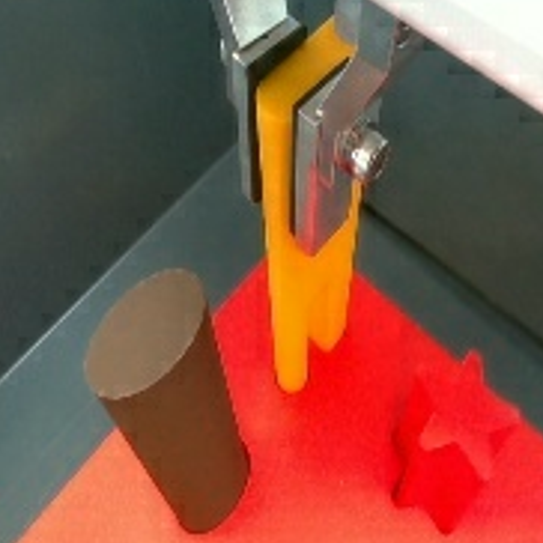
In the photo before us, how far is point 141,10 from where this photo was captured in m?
0.297

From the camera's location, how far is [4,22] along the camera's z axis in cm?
24.8

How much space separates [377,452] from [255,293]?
0.088 meters

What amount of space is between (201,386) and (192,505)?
0.188 ft

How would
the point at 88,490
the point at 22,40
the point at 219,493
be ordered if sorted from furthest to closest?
1. the point at 22,40
2. the point at 88,490
3. the point at 219,493

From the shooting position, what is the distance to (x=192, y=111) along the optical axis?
1.128ft

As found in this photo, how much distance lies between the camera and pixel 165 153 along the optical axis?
338 millimetres

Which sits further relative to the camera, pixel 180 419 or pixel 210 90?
pixel 210 90

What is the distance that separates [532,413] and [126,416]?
23.1cm

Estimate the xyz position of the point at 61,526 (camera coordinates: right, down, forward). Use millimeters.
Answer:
(-92, 83, 199)

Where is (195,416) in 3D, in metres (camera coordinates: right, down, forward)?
(-0.023, 0.033, 0.138)

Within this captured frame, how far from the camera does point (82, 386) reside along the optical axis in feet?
0.936

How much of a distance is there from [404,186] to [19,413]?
269 millimetres

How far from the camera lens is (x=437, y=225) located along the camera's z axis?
304 mm

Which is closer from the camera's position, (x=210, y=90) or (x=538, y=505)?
(x=538, y=505)

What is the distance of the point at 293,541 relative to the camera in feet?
0.622

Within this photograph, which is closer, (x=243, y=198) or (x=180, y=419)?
(x=180, y=419)

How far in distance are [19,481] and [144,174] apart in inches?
6.56

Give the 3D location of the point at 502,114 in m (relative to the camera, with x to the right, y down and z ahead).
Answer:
(0.138, -0.070, 0.278)

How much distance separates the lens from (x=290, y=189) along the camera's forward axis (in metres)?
0.142

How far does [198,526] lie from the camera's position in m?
0.187

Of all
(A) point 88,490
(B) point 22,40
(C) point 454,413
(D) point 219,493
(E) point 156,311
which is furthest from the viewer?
(B) point 22,40

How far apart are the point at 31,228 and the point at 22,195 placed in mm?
16
